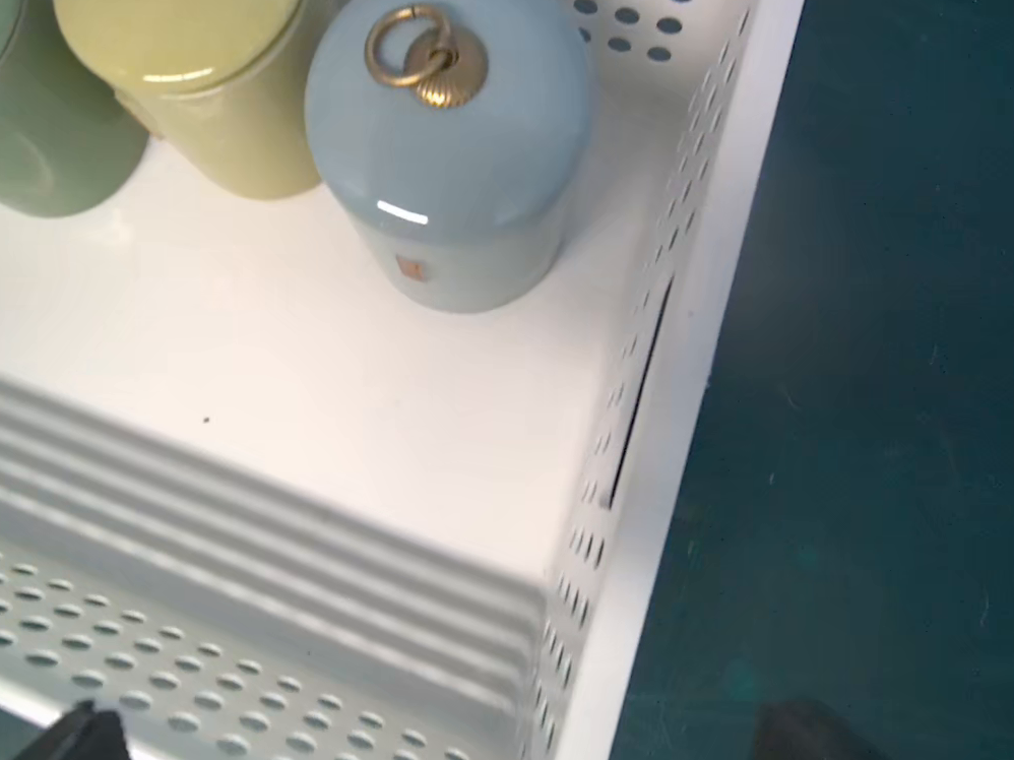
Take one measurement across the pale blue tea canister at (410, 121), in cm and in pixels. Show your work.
Real span ≈ 7.6 cm
Edge pixels: (306, 94), (577, 165)
Apparent span = √((577 − 306)² + (165 − 94)²) = 280 px
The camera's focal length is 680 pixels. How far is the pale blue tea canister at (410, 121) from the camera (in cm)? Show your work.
Depth = focal length × real span ÷ apparent span = 680 × 7.6 ÷ 280 = 18.5 cm
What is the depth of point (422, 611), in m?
0.248
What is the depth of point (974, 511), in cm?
23.5
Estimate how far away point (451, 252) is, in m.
0.190
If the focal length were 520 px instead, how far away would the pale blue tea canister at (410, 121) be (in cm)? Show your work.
Depth = focal length × real span ÷ apparent span = 520 × 7.6 ÷ 280 = 14.1 cm
